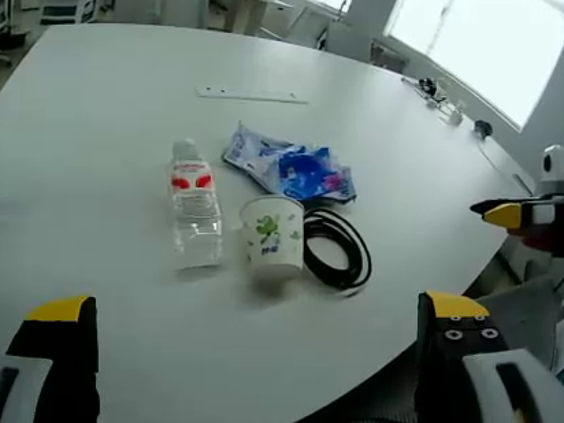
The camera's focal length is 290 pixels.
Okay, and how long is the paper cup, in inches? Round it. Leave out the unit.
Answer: 4
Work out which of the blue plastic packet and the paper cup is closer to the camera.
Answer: paper cup
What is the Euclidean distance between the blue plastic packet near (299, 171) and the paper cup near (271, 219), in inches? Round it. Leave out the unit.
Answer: 6
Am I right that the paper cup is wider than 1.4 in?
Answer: yes
